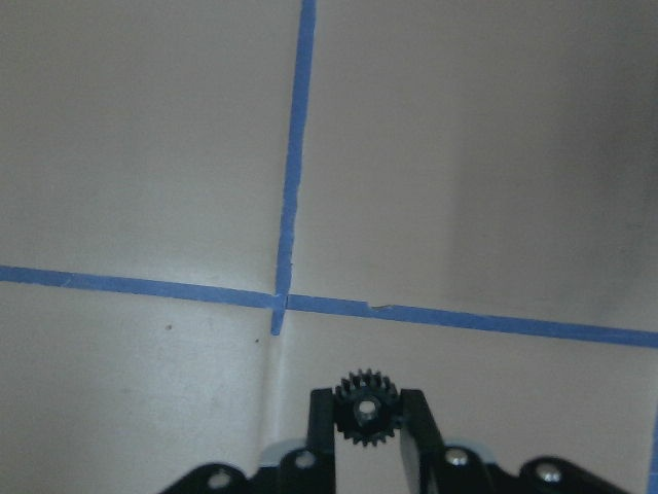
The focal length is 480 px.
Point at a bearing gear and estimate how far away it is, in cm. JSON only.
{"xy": [366, 398], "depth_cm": 14.4}
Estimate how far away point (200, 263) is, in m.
0.306
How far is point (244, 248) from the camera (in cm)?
30.4
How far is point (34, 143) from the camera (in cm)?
30.9
